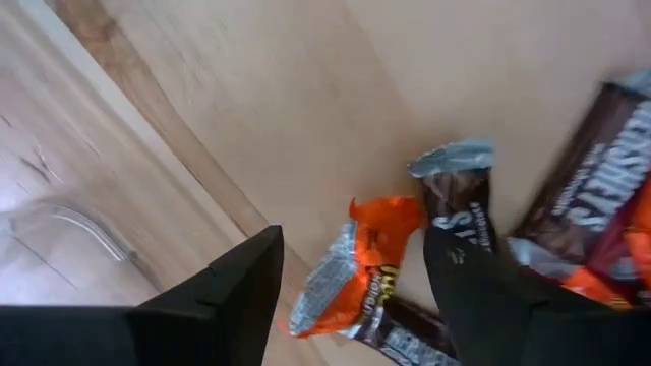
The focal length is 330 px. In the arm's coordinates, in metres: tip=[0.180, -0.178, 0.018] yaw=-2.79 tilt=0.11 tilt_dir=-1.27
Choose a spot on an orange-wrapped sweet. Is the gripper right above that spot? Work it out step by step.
Orange-wrapped sweet: at (356, 268)
Going straight down, the gripper lands at: (355, 229)
Gap right in the picture ≈ 0.000 m
Gap up in the picture ≈ -0.015 m
Picture right, in the arm's axes = (cos(yaw), sin(yaw)) = (cos(-2.79), sin(-2.79)) = (-0.939, -0.344)
Picture up, in the arm's axes = (-sin(yaw), cos(yaw)) = (0.344, -0.939)
Move = gap right * picture right + gap up * picture up = 0.000 * (-0.939, -0.344) + (-0.015) * (0.344, -0.939) = (-0.005, 0.014) m
New position = tip + move = (0.180, -0.178) + (-0.005, 0.014) = (0.175, -0.164) m
Length of the move = sqrt((-0.005)^2 + 0.014^2) = 0.015 m
Lined up (within 0.02 m)? 0.015 < 0.02, so yes
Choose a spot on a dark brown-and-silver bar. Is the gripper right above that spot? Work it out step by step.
Dark brown-and-silver bar: at (458, 204)
Going straight down, the gripper lands at: (355, 229)
Gap right in the picture ≈ 0.040 m
Gap up in the picture ≈ 0.007 m
Picture right, in the arm's axes = (cos(yaw), sin(yaw)) = (cos(-2.79), sin(-2.79)) = (-0.939, -0.344)
Picture up, in the arm's axes = (-sin(yaw), cos(yaw)) = (0.344, -0.939)
Move = gap right * picture right + gap up * picture up = 0.040 * (-0.939, -0.344) + 0.007 * (0.344, -0.939) = (-0.035, -0.020) m
New position = tip + move = (0.180, -0.178) + (-0.035, -0.020) = (0.145, -0.198) m
Length of the move = sqrt((-0.035)^2 + (-0.020)^2) = 0.040 m
Lined up (within 0.02 m)? 0.040 >= 0.02, so no
